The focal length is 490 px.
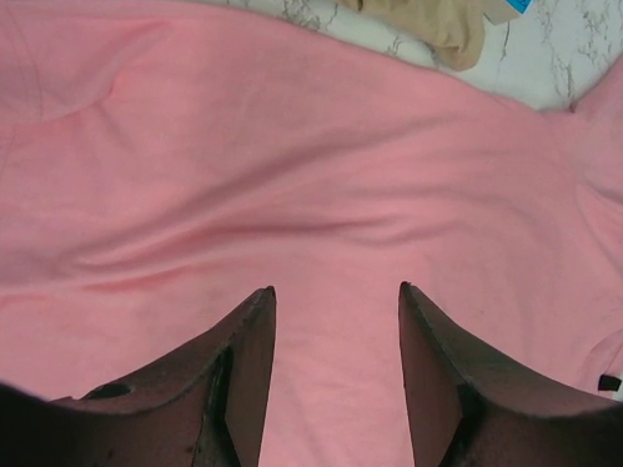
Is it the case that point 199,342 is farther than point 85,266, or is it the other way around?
point 85,266

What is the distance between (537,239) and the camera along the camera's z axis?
41.6 centimetres

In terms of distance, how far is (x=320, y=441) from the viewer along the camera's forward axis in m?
0.37

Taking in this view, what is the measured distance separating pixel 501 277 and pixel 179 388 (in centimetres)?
37.9

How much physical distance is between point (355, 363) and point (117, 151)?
22.2cm

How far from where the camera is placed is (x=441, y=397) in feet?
0.29

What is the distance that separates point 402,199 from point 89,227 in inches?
8.37

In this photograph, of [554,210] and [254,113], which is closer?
[254,113]

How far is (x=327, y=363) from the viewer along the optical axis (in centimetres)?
36.3

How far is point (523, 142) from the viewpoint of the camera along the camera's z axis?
0.40m

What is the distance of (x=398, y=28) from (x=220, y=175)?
0.546 feet

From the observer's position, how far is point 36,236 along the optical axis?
285mm

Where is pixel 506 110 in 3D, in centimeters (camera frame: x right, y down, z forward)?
(15.7, -9.9, 38.4)

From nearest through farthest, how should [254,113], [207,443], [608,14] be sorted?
[207,443] → [254,113] → [608,14]

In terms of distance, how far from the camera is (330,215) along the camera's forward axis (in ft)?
1.14

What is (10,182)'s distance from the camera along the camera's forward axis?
278mm

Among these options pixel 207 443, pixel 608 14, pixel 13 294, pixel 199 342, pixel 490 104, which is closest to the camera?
pixel 207 443

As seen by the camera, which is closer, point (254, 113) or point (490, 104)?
point (254, 113)

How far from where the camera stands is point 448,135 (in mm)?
372

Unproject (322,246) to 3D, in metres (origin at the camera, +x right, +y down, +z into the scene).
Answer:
(0.008, 0.009, 0.348)

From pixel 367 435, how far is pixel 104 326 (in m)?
0.21

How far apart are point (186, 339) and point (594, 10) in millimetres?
431

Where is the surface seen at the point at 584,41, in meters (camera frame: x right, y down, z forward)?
(0.239, -0.168, 0.411)
